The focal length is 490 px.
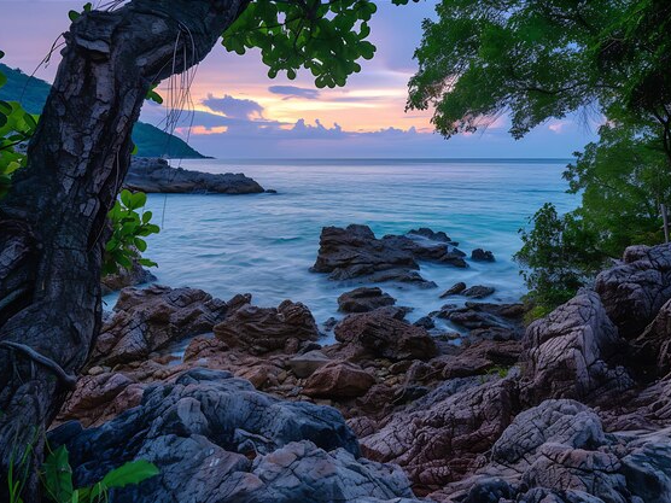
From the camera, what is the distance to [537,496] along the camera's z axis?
217 cm

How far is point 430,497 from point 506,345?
6.17 meters

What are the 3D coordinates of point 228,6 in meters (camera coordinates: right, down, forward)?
(-0.48, -1.11, 2.22)

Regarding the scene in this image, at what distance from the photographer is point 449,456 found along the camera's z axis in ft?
13.1

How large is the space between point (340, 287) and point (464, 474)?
1313 cm

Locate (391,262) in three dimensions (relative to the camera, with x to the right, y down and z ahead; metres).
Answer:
(2.11, 0.41, 18.32)

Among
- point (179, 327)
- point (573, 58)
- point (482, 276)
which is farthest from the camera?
point (482, 276)

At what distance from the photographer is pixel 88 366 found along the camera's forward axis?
886 cm

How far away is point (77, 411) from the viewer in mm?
6211

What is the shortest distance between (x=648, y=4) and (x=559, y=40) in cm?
616

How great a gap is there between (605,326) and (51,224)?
5.00 meters

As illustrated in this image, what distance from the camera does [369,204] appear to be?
5078 cm

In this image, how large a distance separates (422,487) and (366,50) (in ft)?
9.99

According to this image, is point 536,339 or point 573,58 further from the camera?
point 573,58

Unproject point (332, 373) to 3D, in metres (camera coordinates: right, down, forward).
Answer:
(-0.04, 1.77, 7.10)

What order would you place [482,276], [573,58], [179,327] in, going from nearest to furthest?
[179,327], [573,58], [482,276]

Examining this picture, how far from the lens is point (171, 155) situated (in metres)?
2.14

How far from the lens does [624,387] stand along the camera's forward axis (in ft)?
13.9

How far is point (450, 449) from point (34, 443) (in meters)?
3.28

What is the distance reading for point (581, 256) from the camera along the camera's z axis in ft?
34.5

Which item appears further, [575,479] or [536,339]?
[536,339]

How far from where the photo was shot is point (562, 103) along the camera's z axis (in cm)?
1449

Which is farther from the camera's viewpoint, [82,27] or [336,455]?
[336,455]
